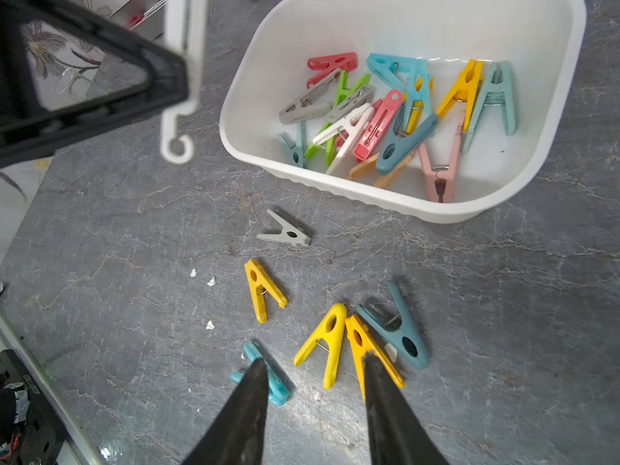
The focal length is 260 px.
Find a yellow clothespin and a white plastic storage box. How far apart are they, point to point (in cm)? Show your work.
Yellow clothespin: pixel (329, 331), depth ≈ 21.0 cm
White plastic storage box: pixel (526, 33), depth ≈ 18.5 cm
Gap in the image plane ≈ 24.8 cm
Depth gap = 21.0 - 18.5 = 2.5 cm
Total distance = sqrt(gap in the image plane^2 + depth gap^2) = sqrt(24.8^2 + 2.5^2) = 24.9 cm
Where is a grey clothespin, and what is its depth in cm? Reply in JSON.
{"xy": [290, 235], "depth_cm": 25.0}
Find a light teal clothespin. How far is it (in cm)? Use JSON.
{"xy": [497, 89], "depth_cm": 20.0}
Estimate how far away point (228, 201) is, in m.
0.30
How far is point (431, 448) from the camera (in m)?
0.06
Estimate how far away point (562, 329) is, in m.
0.16
